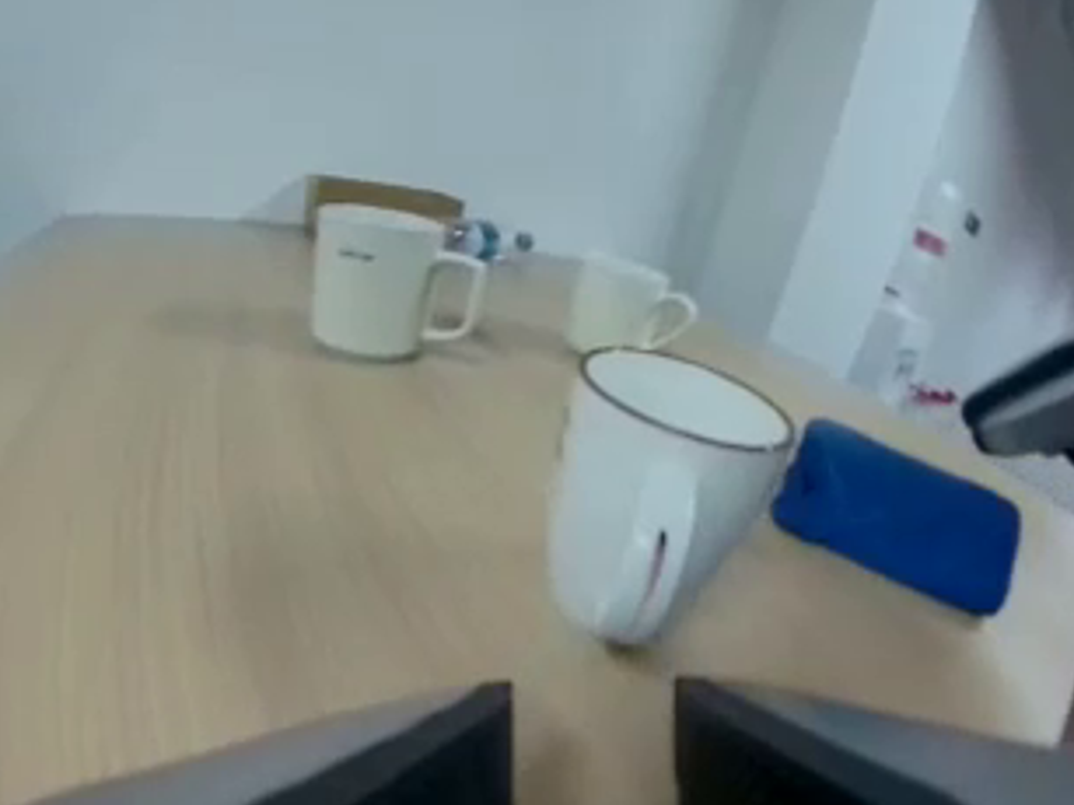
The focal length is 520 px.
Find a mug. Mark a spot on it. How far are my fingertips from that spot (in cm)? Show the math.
Where the fingertips would meet: pixel (599, 669), depth ≈ 11.0 cm
Mug: pixel (655, 495), depth ≈ 15.3 cm
Forward = object depth − fingertip depth = 15.3 − 11.0 = 4.3 cm
Right of the fingertips ≈ 1.9 cm
Down from the fingertips ≈ -3.3 cm
Straight-line distance = √(forward² + right² + down²) = √(4.3² + 1.9² + (-3.3)²) = 5.7 cm
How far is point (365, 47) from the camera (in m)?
0.69
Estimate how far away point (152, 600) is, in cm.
15.2
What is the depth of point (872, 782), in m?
0.06
